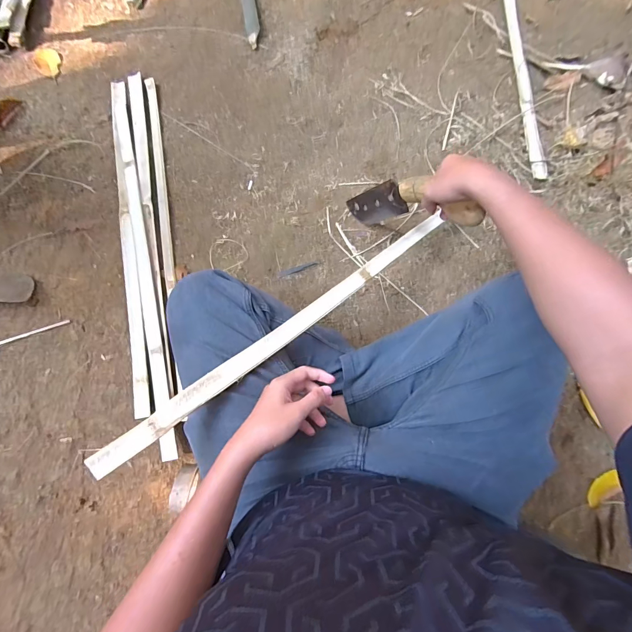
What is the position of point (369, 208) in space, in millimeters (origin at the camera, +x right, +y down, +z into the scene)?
(115, -234, 754)

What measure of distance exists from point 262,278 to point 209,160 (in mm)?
359

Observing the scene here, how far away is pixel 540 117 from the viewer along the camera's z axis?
2.832 ft

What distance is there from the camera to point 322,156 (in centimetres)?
88.5

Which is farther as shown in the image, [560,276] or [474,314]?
[474,314]

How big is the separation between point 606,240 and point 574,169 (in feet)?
0.585

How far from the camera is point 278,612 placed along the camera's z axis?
0.684ft

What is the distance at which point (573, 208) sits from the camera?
2.643 feet

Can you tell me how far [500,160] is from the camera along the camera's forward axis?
829 mm

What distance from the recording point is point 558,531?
0.665 m

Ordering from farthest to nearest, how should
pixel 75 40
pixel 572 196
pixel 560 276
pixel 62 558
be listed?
pixel 75 40 → pixel 572 196 → pixel 62 558 → pixel 560 276

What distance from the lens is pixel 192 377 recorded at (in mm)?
518

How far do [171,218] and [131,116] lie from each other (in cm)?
32.3

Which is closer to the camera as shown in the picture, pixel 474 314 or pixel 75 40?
pixel 474 314

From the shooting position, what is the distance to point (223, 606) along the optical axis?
0.229 metres

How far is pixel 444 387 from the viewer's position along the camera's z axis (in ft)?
1.675

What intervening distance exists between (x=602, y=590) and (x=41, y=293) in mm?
1054

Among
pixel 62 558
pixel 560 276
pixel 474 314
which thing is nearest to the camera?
pixel 560 276

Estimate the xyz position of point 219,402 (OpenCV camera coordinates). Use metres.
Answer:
(-0.142, 0.128, 0.512)

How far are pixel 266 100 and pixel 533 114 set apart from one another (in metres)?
0.671

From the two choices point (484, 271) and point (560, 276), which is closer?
point (560, 276)

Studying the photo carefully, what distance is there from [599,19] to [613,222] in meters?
0.658

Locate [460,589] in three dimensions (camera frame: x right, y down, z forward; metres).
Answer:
(0.086, 0.162, 0.206)
